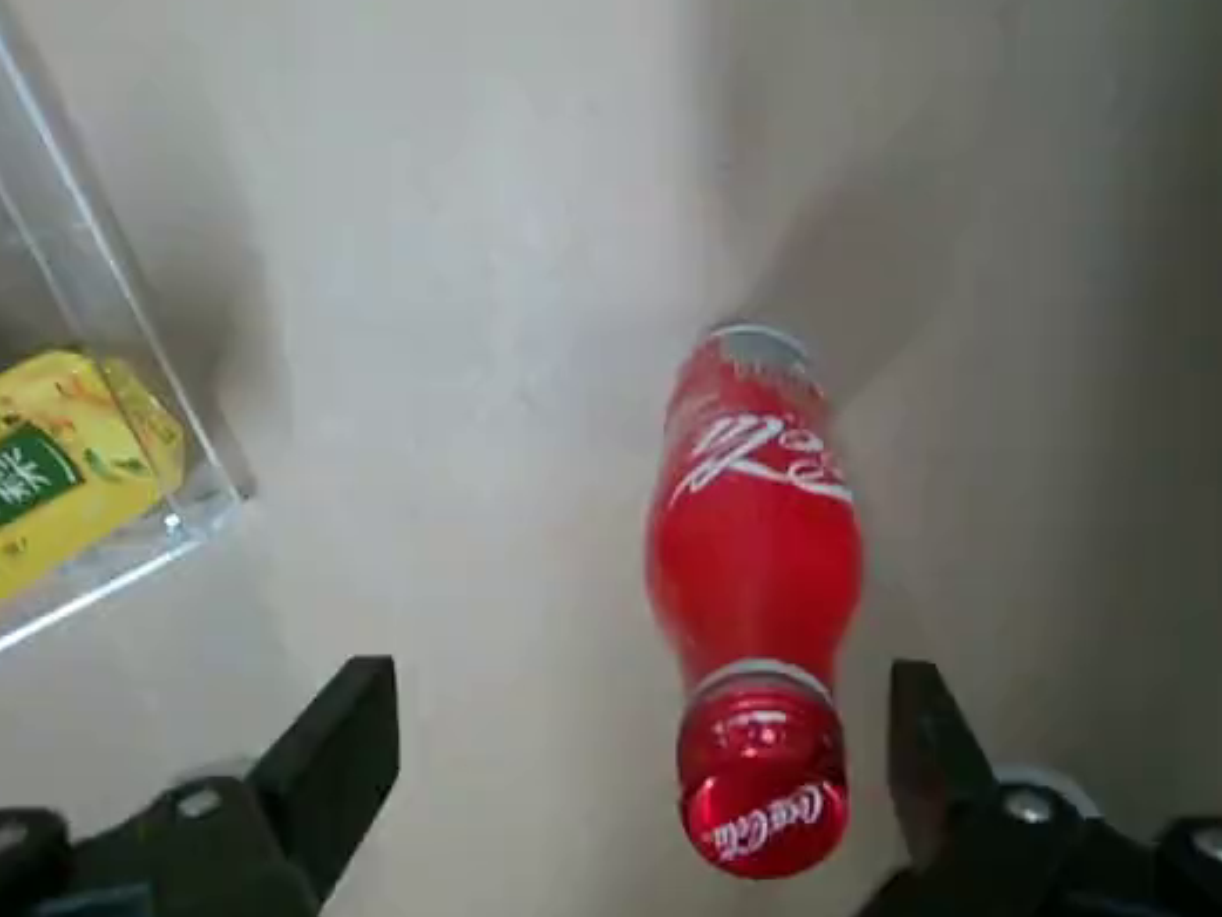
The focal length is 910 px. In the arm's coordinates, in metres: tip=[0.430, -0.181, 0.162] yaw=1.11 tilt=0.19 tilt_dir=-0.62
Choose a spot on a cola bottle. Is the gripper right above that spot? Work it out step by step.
Cola bottle: pixel (749, 517)
Going straight down, the gripper lands at: (669, 547)
Gap right in the picture ≈ 0.018 m
Gap up in the picture ≈ 0.009 m
Picture right, in the arm's axes = (cos(yaw), sin(yaw)) = (cos(1.11), sin(1.11)) = (0.445, 0.896)
Picture up, in the arm's axes = (-sin(yaw), cos(yaw)) = (-0.896, 0.445)
Move = gap right × picture right + gap up × picture up = 0.018 × (0.445, 0.896) + 0.009 × (-0.896, 0.445) = (0.000, 0.020) m
New position = tip + move = (0.430, -0.181) + (0.000, 0.020) = (0.430, -0.161) m
Length of the move = √(0.000² + 0.020²) = 0.02000 m
Lined up (within 0.02 m)? 0.02000 ≥ 0.02, so no
